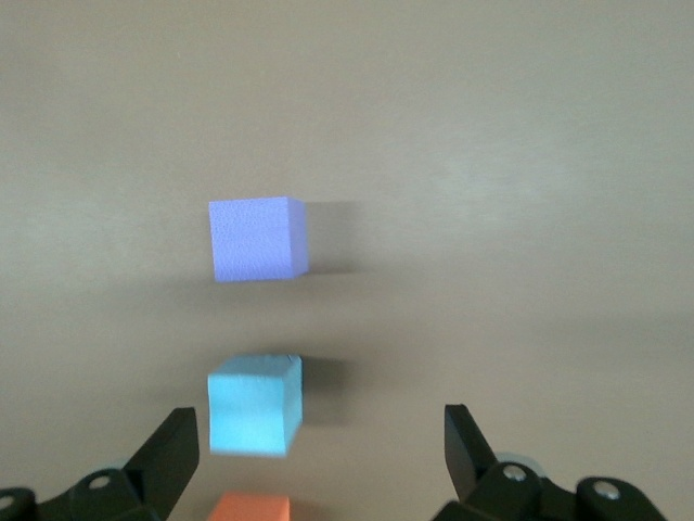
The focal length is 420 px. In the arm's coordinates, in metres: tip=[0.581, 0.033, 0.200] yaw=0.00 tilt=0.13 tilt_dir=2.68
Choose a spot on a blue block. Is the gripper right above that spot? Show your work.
Blue block: pixel (255, 405)
Where the gripper would land: (362, 318)
Error right in the image ≈ -0.069 m
Error up in the image ≈ -0.046 m
Image right, in the arm's axes = (cos(yaw), sin(yaw)) = (cos(0.00), sin(0.00)) = (1.000, 0.000)
Image up, in the arm's axes = (-sin(yaw), cos(yaw)) = (0.000, 1.000)
Move = error right × image right + error up × image up = -0.069 × (1.000, 0.000) + (-0.046) × (0.000, 1.000) = (-0.069, -0.046) m
Goal = tip + move = (0.581, 0.033) + (-0.069, -0.046) = (0.512, -0.013) m
Length of the move = √((-0.069)² + (-0.046)²) = 0.083 m
Lined up (within 0.02 m)? 0.083 ≥ 0.02, so no
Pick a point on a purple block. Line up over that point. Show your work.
Purple block: pixel (257, 240)
Where the gripper would land: (362, 318)
Error right in the image ≈ -0.071 m
Error up in the image ≈ 0.069 m
Image right, in the arm's axes = (cos(yaw), sin(yaw)) = (cos(0.00), sin(0.00)) = (1.000, 0.000)
Image up, in the arm's axes = (-sin(yaw), cos(yaw)) = (0.000, 1.000)
Move = error right × image right + error up × image up = -0.071 × (1.000, 0.000) + 0.069 × (0.000, 1.000) = (-0.071, 0.069) m
Goal = tip + move = (0.581, 0.033) + (-0.071, 0.069) = (0.510, 0.102) m
Length of the move = √((-0.071)² + 0.069²) = 0.099 m
Lined up before the move (within 0.02 m)? 0.099 ≥ 0.02, so no
